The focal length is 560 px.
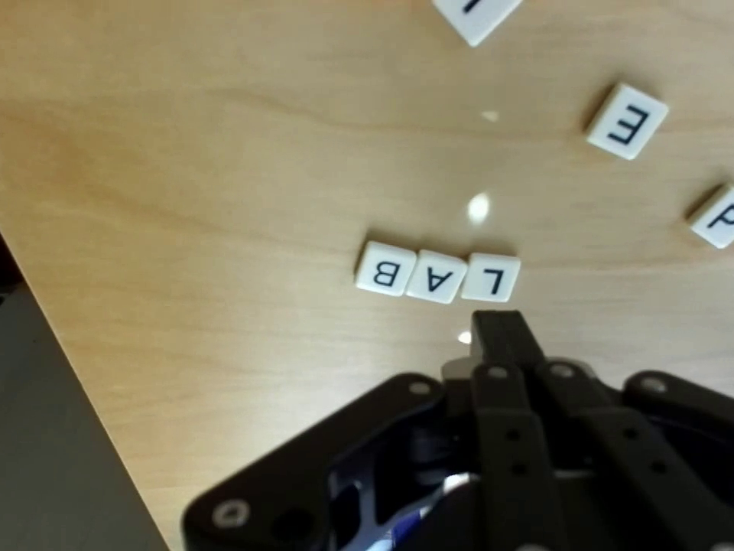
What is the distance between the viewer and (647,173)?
181 millimetres

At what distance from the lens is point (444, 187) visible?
18.3cm

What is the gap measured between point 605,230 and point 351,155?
93 mm

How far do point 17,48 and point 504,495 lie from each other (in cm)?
16.5

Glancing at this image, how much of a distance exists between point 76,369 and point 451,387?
0.557 feet

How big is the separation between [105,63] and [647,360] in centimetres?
22.7

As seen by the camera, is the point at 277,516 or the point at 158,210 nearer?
the point at 277,516

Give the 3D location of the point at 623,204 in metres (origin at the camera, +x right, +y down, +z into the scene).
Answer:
(0.088, -0.024, 0.188)

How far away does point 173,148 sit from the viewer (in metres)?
0.174

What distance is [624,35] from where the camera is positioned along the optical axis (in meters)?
0.155

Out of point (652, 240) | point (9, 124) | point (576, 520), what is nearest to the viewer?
point (576, 520)

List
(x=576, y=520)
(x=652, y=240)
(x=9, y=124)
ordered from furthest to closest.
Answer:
(x=652, y=240)
(x=9, y=124)
(x=576, y=520)

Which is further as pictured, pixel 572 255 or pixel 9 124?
pixel 572 255

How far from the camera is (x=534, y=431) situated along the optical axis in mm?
96

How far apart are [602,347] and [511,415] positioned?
0.146m

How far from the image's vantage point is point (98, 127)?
0.170 meters

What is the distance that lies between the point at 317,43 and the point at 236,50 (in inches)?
0.88

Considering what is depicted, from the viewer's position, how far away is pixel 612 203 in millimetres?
188

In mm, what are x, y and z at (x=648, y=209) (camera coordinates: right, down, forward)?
(98, -23, 189)

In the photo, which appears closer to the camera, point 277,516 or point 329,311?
point 277,516

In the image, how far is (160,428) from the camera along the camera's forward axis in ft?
0.833

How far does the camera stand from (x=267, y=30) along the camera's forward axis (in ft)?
0.504

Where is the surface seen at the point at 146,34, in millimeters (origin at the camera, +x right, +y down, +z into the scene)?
(-58, -64, 154)
